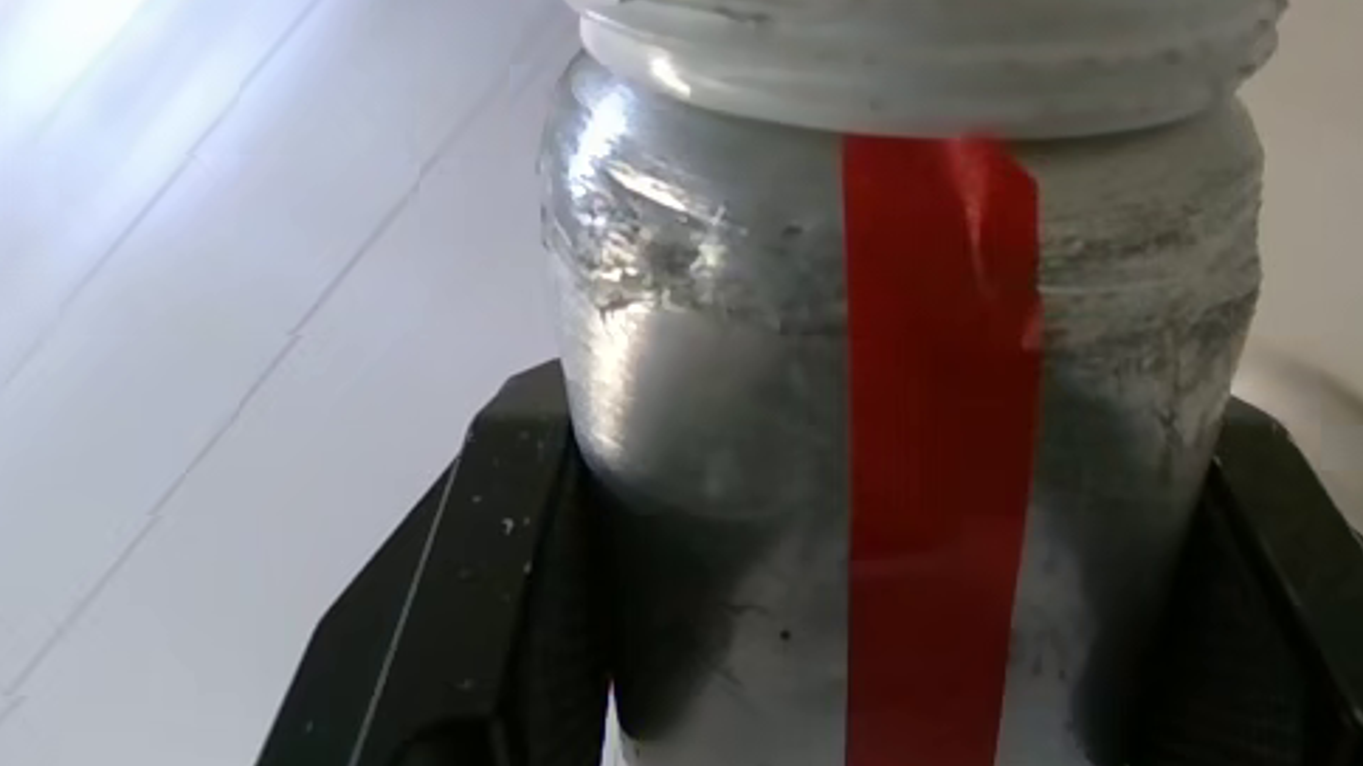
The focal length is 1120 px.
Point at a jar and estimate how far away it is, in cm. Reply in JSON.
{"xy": [1034, 29], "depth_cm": 5.5}
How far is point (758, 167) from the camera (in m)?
0.058
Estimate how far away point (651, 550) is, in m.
0.069
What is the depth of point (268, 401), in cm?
96.9
